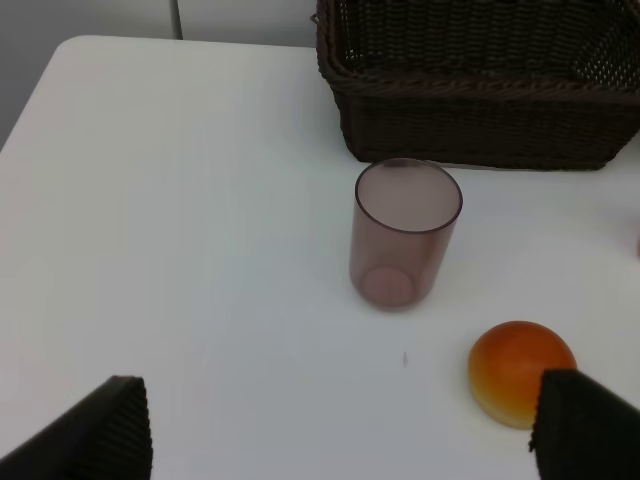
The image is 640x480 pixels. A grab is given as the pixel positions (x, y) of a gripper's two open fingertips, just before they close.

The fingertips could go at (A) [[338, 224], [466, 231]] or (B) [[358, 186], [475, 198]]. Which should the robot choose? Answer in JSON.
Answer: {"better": "A", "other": "slips"}

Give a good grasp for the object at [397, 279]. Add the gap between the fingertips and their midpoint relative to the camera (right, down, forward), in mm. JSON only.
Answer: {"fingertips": [[338, 209], [467, 237]], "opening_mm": 90, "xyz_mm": [57, -9, 419]}

